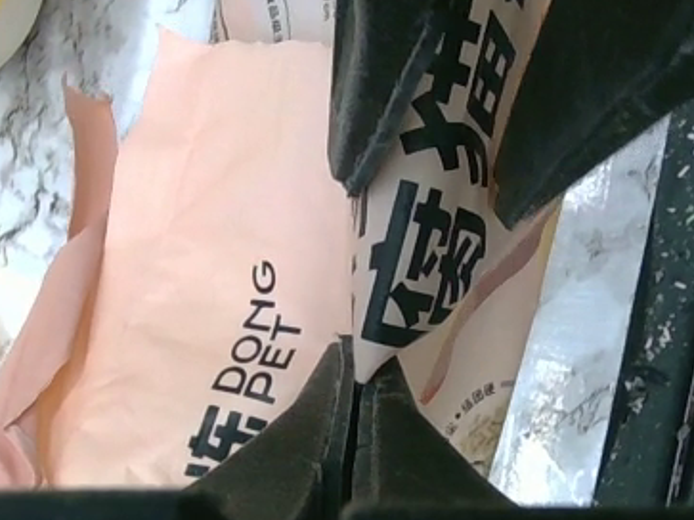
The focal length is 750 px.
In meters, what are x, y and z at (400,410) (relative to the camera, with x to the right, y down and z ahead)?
(0.008, 0.022, 0.112)

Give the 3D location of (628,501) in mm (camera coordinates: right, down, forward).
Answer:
(112, 97, 290)

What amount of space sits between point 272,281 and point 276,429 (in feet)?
0.20

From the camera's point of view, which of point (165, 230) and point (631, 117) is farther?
point (165, 230)

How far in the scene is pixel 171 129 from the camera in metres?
0.18

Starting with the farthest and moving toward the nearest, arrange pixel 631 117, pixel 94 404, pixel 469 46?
pixel 94 404
pixel 469 46
pixel 631 117

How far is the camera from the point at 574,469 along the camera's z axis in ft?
0.93

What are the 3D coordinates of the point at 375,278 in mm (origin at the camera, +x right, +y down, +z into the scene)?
(5, 3, 115)

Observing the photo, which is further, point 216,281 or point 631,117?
point 216,281

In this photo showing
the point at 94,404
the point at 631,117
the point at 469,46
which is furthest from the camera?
the point at 94,404

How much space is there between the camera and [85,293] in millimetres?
174

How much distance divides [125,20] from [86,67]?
2.4 centimetres

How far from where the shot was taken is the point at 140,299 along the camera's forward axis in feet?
0.56

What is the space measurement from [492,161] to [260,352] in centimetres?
6.3

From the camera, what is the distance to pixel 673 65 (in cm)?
7.9

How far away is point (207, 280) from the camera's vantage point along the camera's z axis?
0.17 metres

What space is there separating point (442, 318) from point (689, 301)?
0.21 metres

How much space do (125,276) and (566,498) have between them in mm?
196

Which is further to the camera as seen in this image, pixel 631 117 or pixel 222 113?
pixel 222 113

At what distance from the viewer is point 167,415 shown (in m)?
0.15

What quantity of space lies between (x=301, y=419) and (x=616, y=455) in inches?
8.87

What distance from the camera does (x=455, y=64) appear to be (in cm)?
11.1

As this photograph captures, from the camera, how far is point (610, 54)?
3.57 inches
